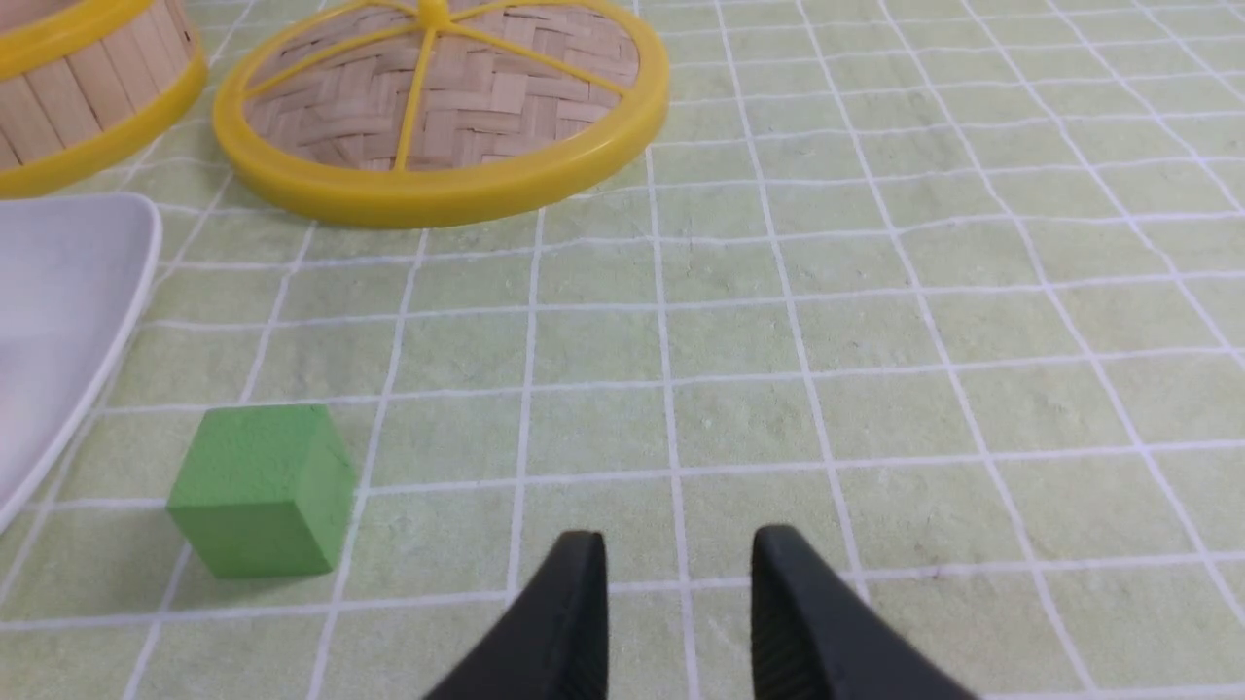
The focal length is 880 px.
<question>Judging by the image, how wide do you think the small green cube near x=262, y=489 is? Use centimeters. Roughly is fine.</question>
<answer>5 cm.</answer>
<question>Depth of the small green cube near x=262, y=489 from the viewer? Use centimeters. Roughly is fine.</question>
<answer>23 cm.</answer>
